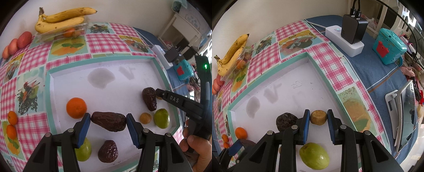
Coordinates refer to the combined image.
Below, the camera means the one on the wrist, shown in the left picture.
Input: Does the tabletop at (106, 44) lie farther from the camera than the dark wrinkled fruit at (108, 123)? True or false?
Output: True
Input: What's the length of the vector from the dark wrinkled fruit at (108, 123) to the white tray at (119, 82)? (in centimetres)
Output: The distance from the dark wrinkled fruit at (108, 123) to the white tray at (119, 82) is 10.6 centimetres.
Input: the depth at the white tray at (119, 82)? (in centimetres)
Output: The depth of the white tray at (119, 82) is 18.4 centimetres.
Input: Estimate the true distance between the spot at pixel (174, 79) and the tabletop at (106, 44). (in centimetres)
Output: The real-world distance between the spot at pixel (174, 79) and the tabletop at (106, 44) is approximately 30.6 centimetres.
